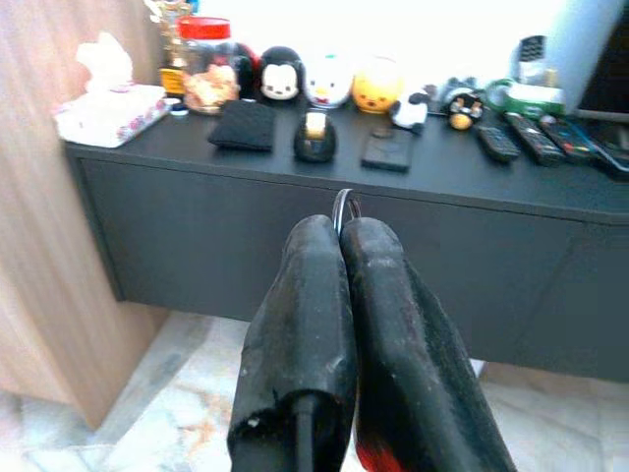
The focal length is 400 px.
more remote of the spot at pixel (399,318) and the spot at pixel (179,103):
spot at pixel (179,103)
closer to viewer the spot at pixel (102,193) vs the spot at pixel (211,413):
spot at pixel (102,193)
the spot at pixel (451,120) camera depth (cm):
78.9
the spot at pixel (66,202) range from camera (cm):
66.1
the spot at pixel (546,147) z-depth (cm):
68.4
